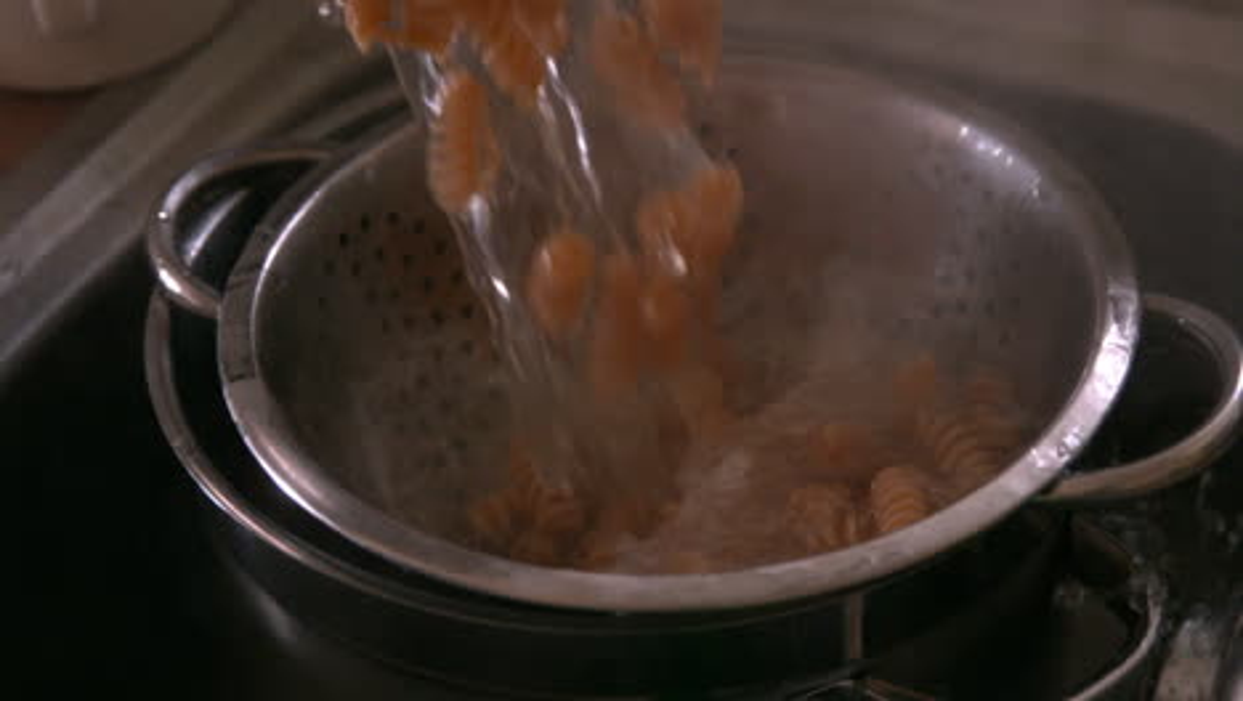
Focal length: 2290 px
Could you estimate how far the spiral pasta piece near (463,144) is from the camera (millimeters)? 561
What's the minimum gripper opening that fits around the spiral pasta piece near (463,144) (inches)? 0.6
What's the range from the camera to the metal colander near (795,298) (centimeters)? 70.1
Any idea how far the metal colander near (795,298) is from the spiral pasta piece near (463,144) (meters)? 0.171
